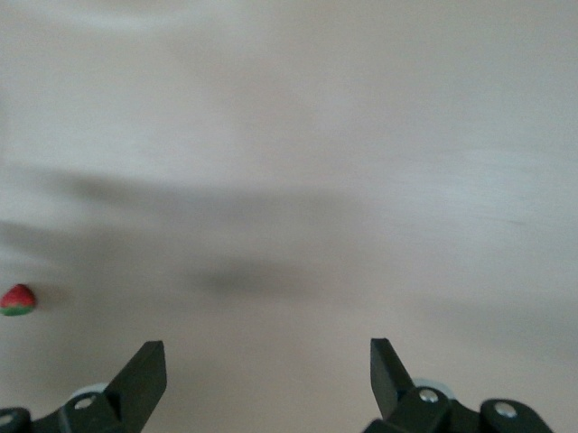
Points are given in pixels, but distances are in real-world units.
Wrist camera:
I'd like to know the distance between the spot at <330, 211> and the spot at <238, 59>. That's roughly 0.179m.
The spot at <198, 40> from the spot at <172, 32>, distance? Roughly 0.030m.
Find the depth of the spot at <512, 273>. It's roughly 0.311m from the lens.
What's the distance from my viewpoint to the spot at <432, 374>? Looks like 0.327m.
